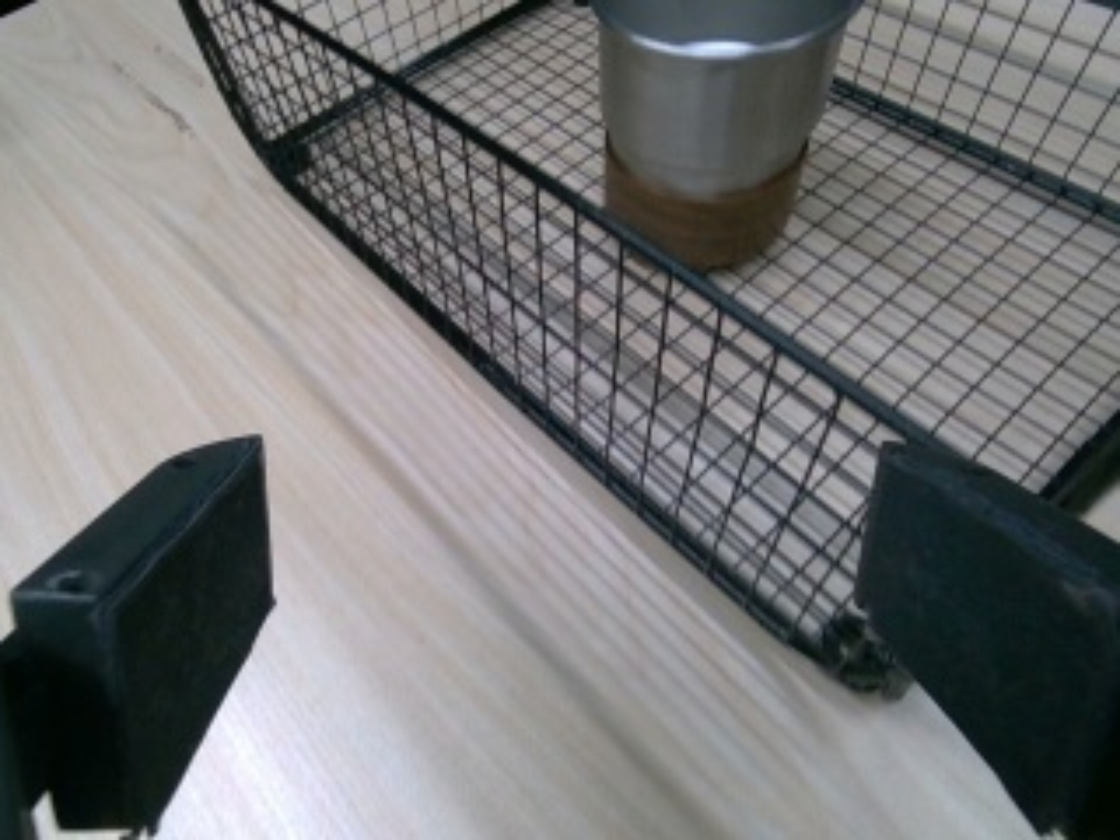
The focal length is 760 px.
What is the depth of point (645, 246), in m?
0.150
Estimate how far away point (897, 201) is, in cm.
28.7
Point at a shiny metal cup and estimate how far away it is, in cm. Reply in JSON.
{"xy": [715, 64], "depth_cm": 20.4}
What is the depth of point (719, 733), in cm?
19.6
